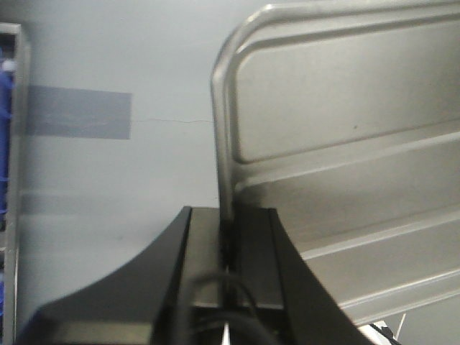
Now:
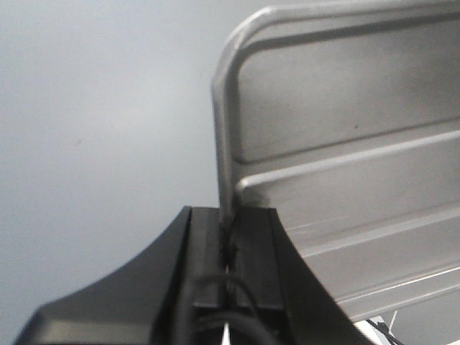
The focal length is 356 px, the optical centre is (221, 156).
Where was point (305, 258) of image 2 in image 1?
[306, 259]
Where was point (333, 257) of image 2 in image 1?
[332, 256]
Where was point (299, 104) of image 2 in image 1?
[296, 101]
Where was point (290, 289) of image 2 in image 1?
on the gripper
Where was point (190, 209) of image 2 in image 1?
on the gripper
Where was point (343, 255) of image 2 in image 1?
[342, 254]
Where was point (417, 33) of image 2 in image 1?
[414, 30]
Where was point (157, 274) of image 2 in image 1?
on the gripper
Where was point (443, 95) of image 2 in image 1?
[442, 93]
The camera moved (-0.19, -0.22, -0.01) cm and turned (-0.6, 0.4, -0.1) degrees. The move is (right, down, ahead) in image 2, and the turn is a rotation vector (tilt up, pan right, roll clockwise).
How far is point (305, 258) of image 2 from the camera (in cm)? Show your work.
In image 1: (306, 259)
Lens distortion: small
With the camera's turn undone = (306, 259) rotated by (0.6, -0.4, 0.1) degrees = (303, 255)
Parallax in y = 255 - 258 = -3 px, too small to triangulate
Depth by eye: about 16.9 cm
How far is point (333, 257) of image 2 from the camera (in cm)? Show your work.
In image 1: (332, 256)
Lens distortion: small
With the camera's turn undone = (332, 256) rotated by (0.6, -0.4, 0.1) degrees = (329, 252)
Parallax in y = 252 - 257 = -5 px, too small to triangulate
Depth by eye: about 16.6 cm
